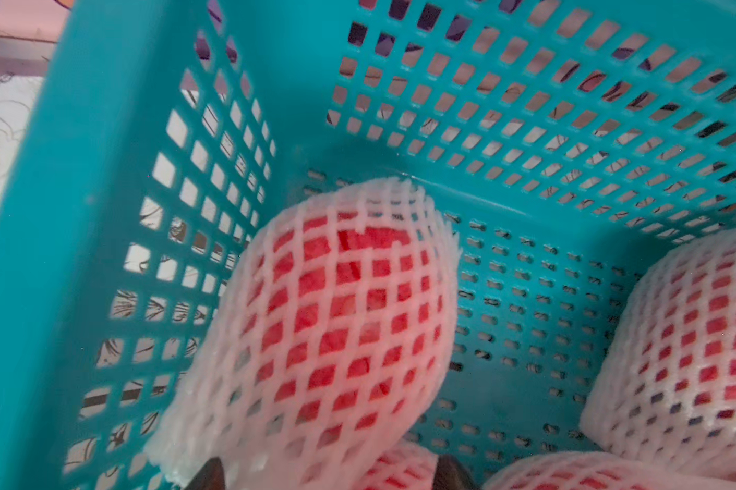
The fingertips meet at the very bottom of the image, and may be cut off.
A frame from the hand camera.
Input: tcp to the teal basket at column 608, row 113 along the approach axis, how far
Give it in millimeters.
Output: 81 millimeters.
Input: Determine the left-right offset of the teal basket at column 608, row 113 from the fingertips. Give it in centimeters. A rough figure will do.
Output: Right by 10 centimeters.
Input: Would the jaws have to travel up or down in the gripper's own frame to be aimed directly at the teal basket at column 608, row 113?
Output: Up.
